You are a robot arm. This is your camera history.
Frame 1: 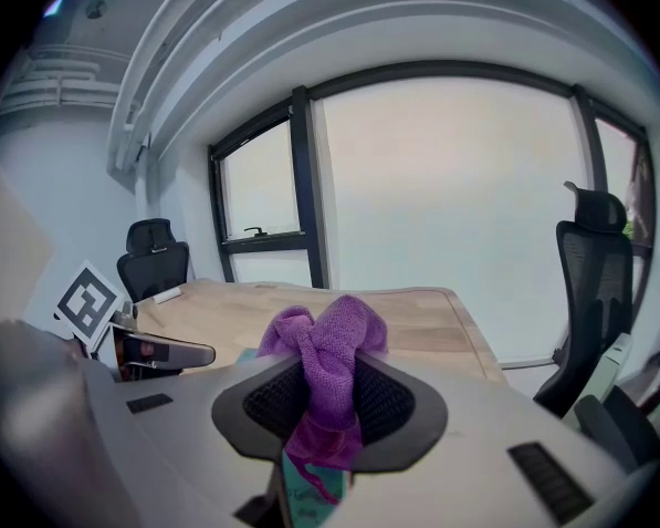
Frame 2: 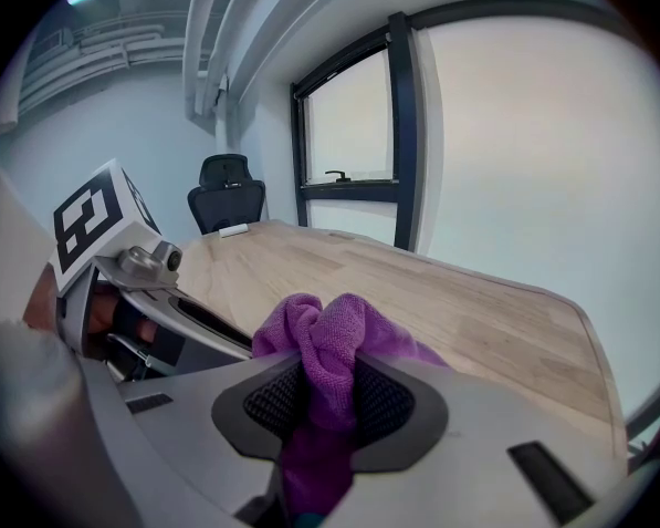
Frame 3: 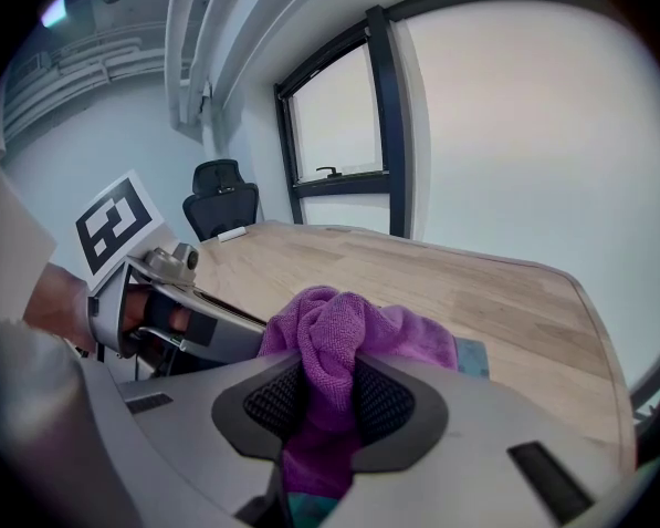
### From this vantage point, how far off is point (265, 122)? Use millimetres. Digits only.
973

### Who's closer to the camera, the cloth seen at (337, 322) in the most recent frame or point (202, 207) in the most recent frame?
cloth seen at (337, 322) in the most recent frame

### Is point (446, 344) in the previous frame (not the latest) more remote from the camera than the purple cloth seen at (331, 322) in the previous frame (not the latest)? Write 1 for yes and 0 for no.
1

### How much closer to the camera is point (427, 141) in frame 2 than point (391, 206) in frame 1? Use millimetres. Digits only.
211

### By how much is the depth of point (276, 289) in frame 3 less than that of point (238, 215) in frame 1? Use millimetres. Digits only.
891

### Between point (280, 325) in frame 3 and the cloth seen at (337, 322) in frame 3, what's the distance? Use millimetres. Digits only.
41

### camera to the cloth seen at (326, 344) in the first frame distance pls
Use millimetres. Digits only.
84

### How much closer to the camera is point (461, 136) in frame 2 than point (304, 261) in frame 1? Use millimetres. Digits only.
557

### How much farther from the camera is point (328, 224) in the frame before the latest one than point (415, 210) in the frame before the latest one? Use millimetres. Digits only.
534

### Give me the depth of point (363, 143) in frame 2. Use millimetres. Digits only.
784

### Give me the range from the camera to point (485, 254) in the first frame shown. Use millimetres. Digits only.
621

